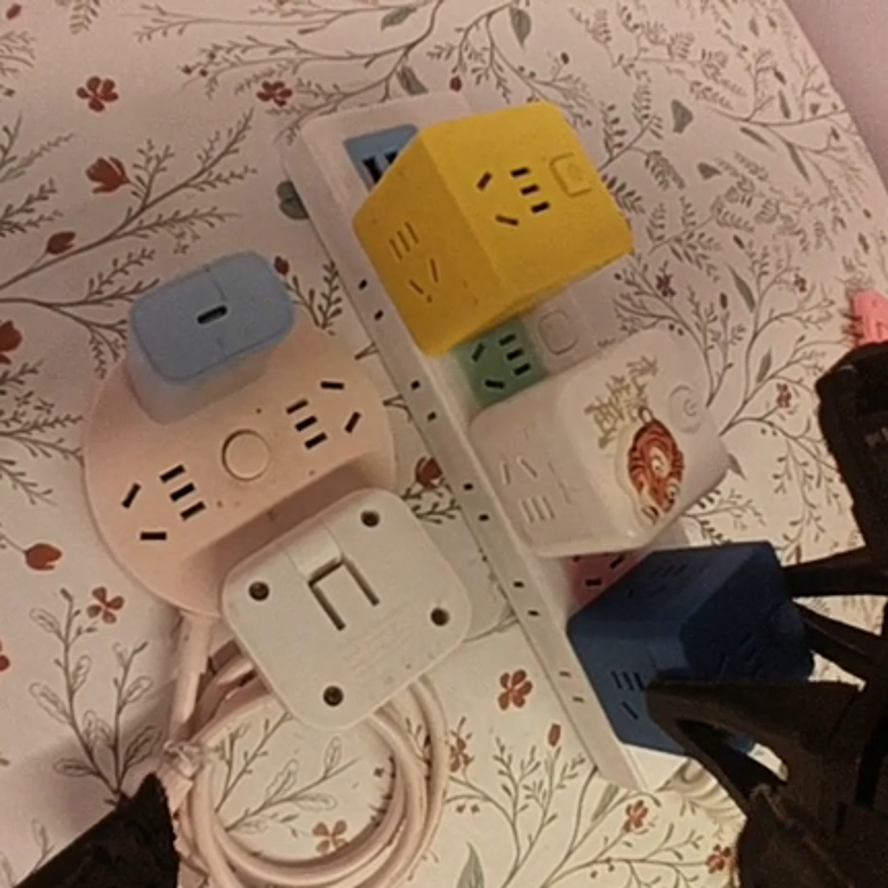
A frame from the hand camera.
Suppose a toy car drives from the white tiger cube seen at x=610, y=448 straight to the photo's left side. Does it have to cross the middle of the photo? yes
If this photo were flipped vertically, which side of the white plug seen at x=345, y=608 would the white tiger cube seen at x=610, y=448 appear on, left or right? right
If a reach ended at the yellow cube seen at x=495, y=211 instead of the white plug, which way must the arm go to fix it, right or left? left
